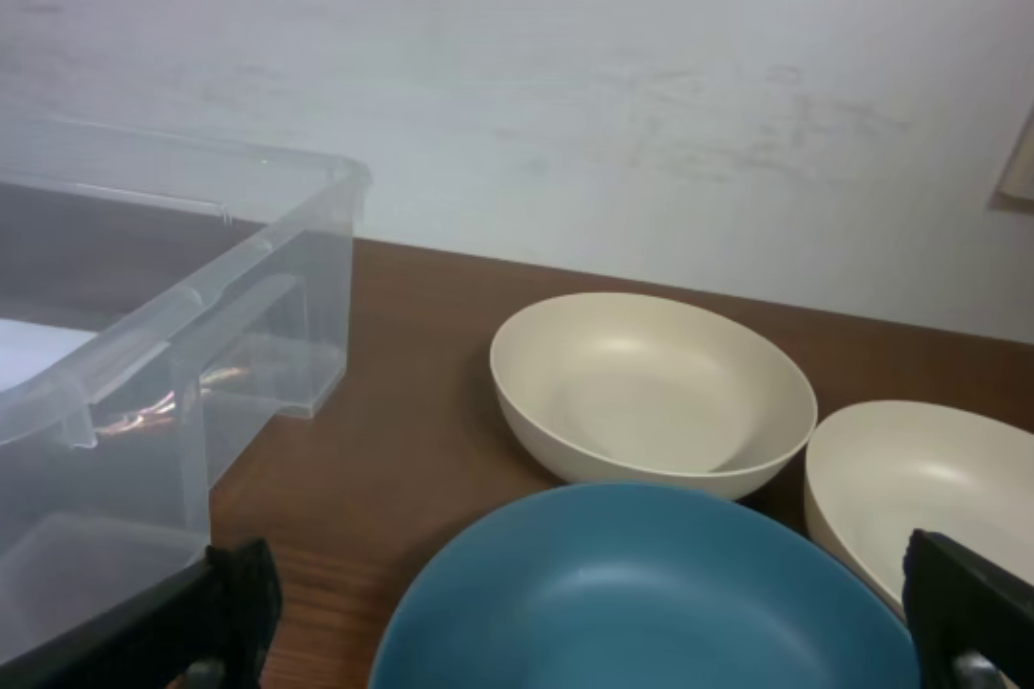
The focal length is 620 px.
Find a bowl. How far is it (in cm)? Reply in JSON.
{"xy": [651, 395], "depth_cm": 44.1}
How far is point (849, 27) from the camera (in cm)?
49.8
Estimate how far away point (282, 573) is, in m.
0.282
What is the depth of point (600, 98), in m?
0.542
